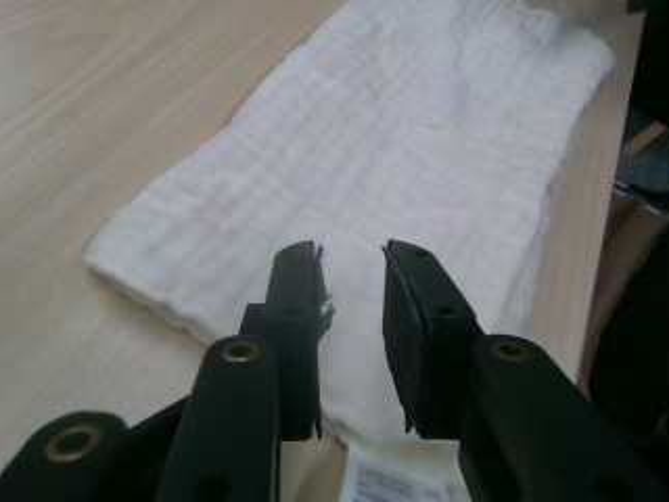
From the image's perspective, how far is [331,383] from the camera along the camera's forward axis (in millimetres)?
142

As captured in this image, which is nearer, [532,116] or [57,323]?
[57,323]

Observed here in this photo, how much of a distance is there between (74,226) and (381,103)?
0.144 meters

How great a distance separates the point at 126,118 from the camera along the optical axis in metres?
0.175

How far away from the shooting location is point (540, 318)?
178 millimetres

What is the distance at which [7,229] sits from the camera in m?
0.140

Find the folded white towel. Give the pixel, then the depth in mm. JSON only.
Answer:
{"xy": [366, 157], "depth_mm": 197}

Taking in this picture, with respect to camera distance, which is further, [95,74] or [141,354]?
[95,74]

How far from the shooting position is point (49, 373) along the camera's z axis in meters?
0.123

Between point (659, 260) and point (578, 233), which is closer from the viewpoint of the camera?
point (578, 233)

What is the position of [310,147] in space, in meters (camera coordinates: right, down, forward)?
(-0.010, -0.044, 0.192)

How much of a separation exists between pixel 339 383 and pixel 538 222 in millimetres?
120

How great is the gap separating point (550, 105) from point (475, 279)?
13.4 centimetres

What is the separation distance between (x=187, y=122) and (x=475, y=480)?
0.536 ft

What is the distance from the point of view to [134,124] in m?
0.174

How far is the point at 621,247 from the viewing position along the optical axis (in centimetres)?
30.0

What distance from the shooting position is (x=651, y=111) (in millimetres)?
1324

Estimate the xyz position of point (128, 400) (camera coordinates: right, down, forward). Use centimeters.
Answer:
(-5.9, 4.3, 12.5)
